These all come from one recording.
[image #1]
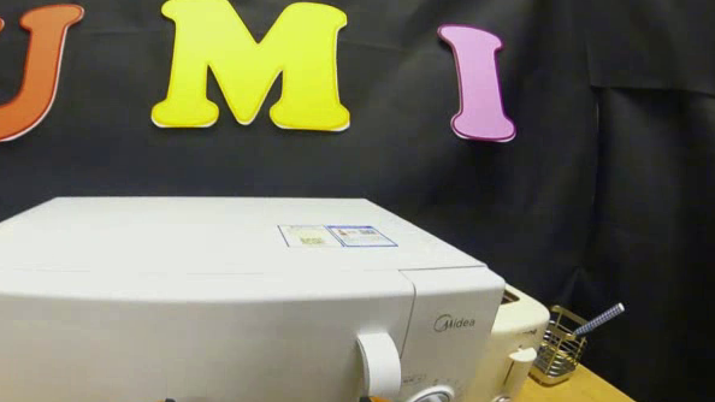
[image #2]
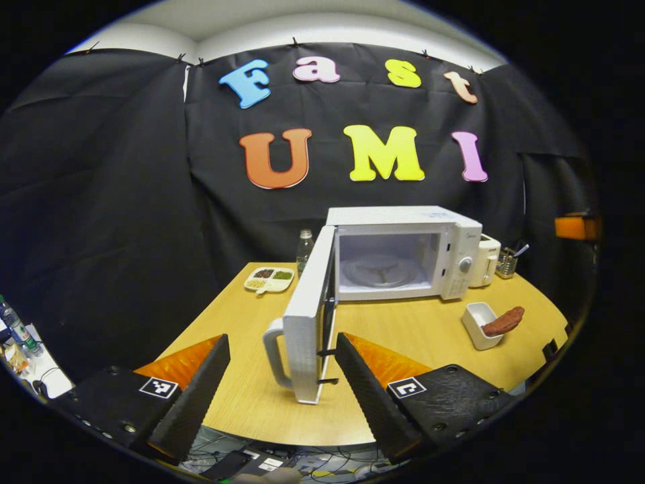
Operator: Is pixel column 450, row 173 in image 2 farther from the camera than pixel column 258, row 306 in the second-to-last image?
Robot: Yep.
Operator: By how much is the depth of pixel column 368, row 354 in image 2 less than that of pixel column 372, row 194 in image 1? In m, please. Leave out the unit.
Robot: 0.570
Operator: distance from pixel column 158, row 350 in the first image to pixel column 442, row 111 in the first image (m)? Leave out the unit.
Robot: 0.680
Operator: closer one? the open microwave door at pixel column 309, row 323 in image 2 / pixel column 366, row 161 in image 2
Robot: open microwave door at pixel column 309, row 323 in image 2
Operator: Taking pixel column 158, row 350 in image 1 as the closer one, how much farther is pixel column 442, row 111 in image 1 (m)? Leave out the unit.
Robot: 0.555
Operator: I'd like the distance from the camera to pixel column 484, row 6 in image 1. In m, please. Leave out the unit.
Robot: 0.748
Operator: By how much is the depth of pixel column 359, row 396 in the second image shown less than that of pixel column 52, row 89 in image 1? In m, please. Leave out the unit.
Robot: 0.361
